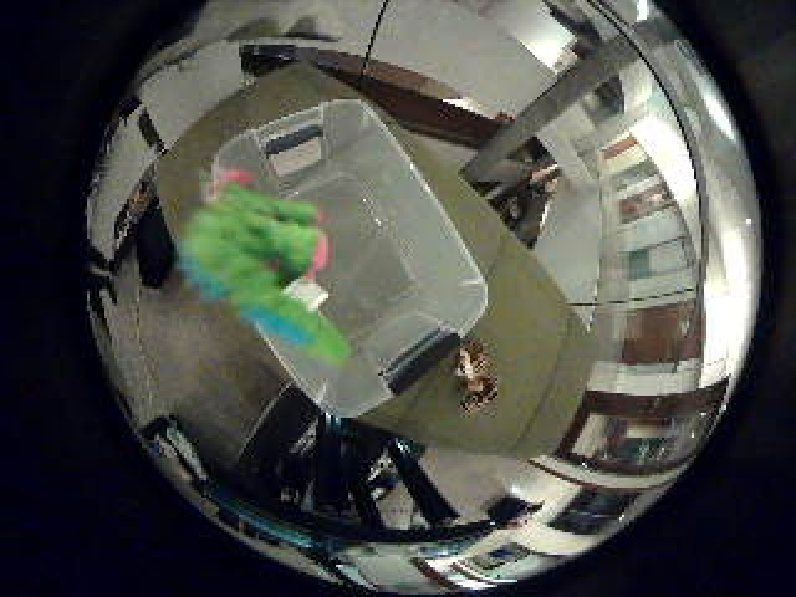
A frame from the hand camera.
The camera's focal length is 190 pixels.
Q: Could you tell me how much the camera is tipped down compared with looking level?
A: 75 degrees
